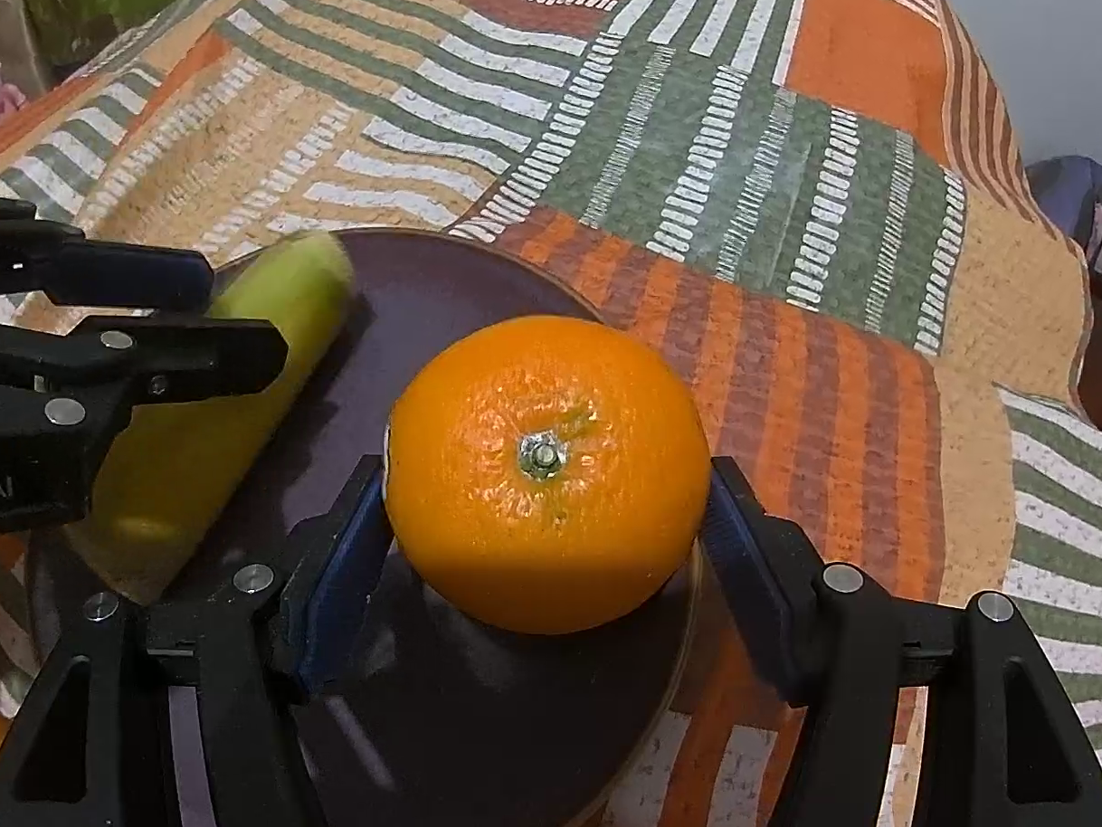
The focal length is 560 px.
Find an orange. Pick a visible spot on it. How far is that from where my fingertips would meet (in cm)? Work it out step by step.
Where the fingertips would meet: pixel (548, 485), depth ≈ 12.9 cm
Orange: pixel (547, 460), depth ≈ 8.9 cm
Ahead = object depth - fingertip depth = 8.9 - 12.9 = -4.0 cm
Right of the fingertips ≈ 0.0 cm
Down from the fingertips ≈ -1.6 cm
Straight-line distance = √(ahead² + right² + down²) = √((-4.0)² + 0.0² + (-1.6)²) = 4.3 cm
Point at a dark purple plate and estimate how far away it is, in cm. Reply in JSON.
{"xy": [467, 742], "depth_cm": 9.7}
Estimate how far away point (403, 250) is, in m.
0.175
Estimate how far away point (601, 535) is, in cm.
8.6
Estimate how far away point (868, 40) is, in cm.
28.5
